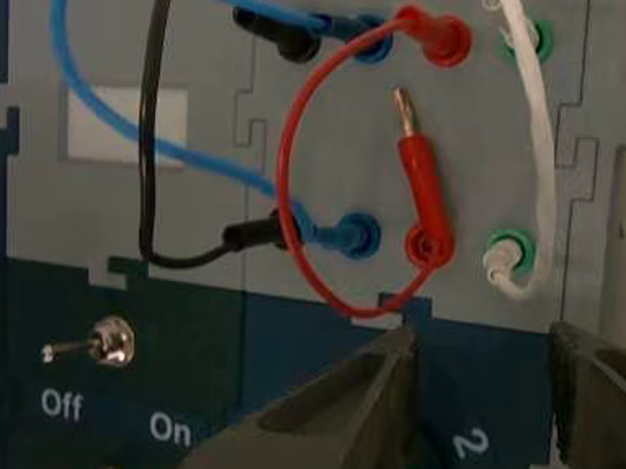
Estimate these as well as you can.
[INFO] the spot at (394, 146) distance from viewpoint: 19.9cm
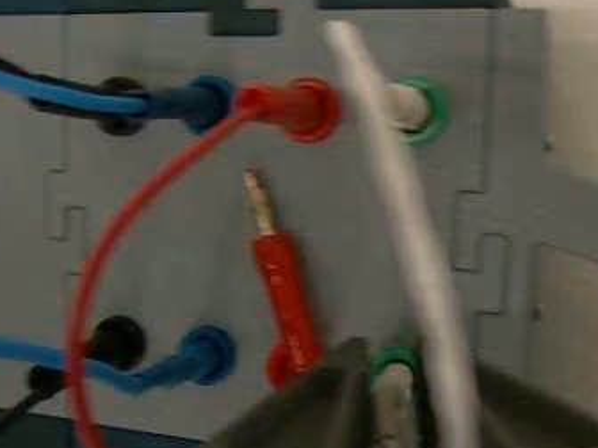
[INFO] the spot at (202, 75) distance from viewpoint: 17.2cm
